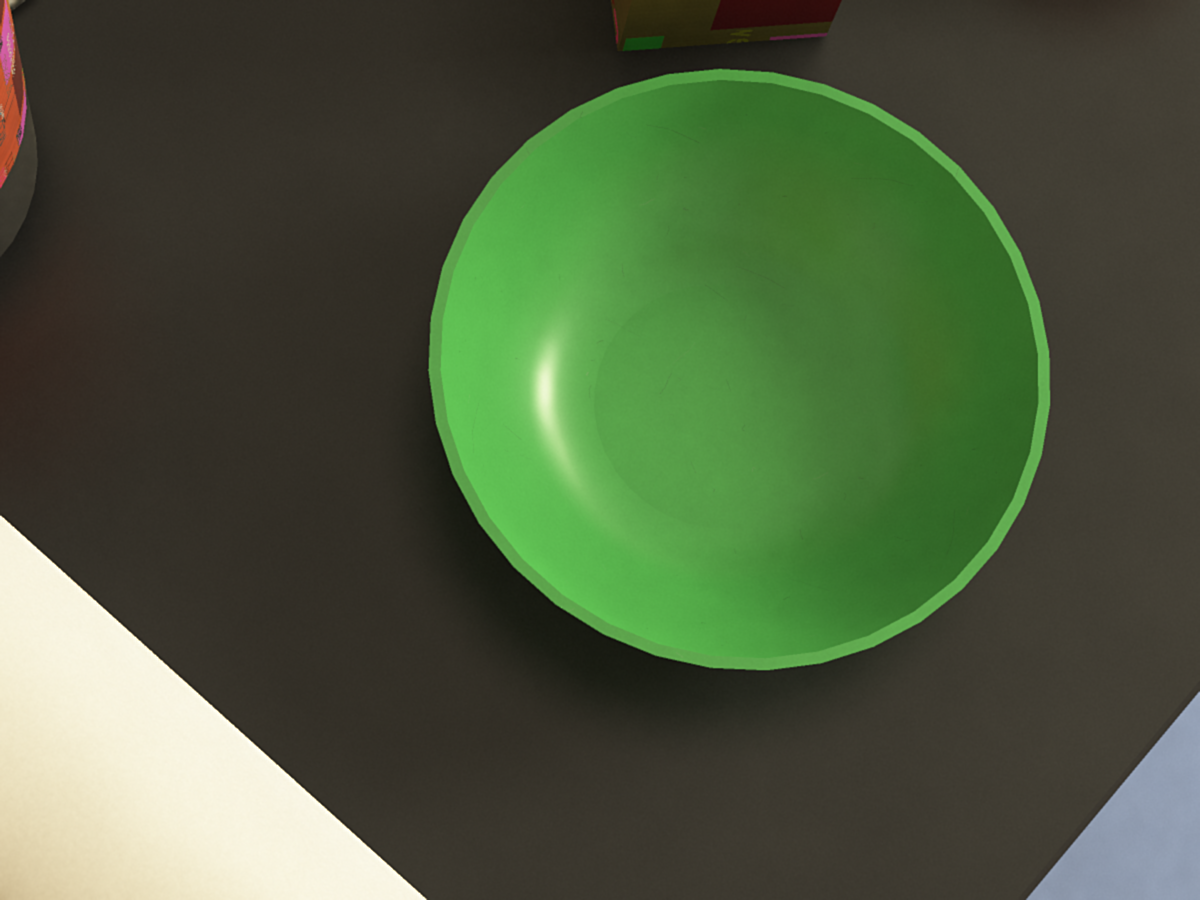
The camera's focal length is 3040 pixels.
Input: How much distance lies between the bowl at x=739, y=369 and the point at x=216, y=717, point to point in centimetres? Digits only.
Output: 38.7
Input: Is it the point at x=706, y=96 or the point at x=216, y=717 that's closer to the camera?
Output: point at x=216, y=717
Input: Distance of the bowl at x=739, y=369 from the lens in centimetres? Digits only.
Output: 81.3
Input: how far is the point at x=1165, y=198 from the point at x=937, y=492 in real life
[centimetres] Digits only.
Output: 11.7
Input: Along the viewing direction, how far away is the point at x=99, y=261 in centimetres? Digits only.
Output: 80.7
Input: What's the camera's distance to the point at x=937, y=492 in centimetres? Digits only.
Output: 79.4
